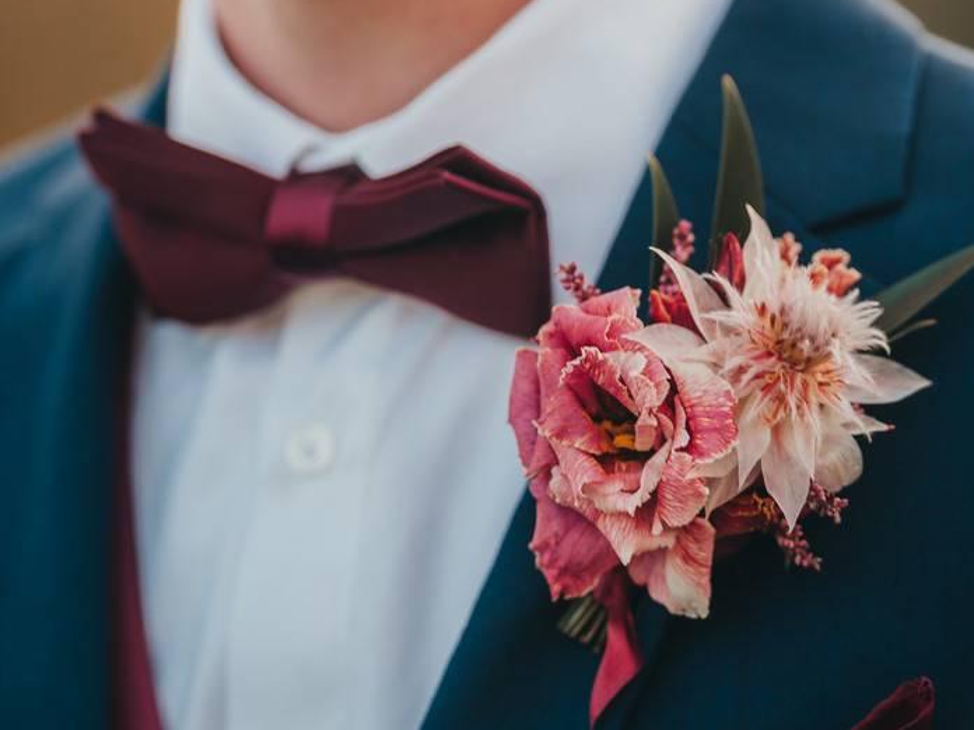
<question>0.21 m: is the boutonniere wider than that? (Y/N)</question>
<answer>N</answer>
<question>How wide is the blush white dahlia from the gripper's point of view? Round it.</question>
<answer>Roughly 0.07 m</answer>
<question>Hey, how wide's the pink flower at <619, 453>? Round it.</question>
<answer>Roughly 0.05 m</answer>
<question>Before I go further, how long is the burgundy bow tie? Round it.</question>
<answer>Roughly 0.12 m</answer>
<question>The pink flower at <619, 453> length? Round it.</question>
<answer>Roughly 0.08 m</answer>
